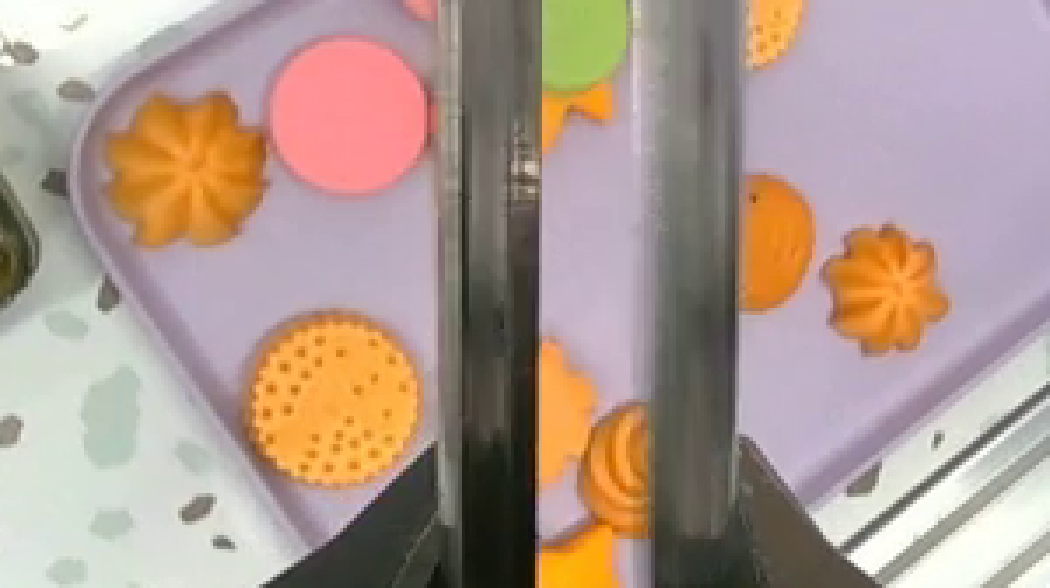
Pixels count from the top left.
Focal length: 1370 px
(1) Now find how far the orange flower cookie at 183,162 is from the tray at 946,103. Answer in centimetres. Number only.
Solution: 24.2
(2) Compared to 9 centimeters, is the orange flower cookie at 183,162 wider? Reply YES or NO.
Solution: NO
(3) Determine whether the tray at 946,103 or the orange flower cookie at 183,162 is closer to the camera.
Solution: orange flower cookie
